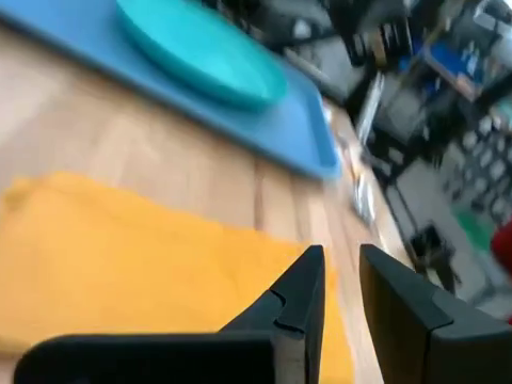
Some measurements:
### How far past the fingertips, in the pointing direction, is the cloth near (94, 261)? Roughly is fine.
3 inches.

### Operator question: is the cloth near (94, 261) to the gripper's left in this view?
Yes.

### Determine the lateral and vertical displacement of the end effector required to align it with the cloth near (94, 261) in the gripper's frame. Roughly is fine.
Left: 5 inches, down: 2 inches.

